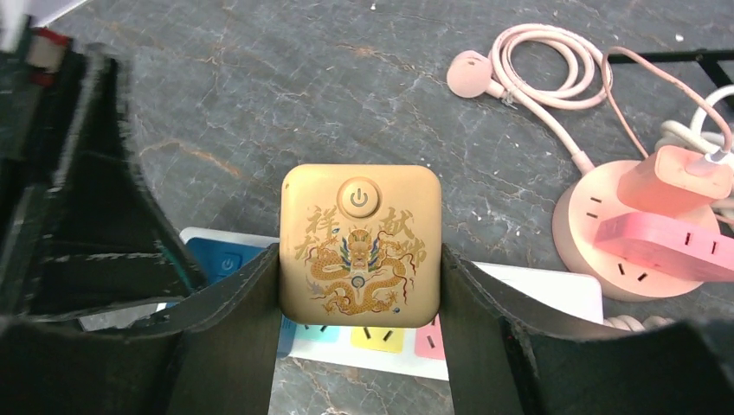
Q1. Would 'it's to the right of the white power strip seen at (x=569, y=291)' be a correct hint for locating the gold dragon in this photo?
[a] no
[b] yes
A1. [a]

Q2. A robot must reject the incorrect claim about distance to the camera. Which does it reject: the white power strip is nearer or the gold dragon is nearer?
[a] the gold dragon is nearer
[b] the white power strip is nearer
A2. [b]

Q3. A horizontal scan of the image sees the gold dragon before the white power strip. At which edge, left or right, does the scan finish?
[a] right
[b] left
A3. [a]

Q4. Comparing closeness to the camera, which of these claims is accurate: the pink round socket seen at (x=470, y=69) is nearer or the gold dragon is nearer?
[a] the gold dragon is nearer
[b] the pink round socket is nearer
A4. [a]

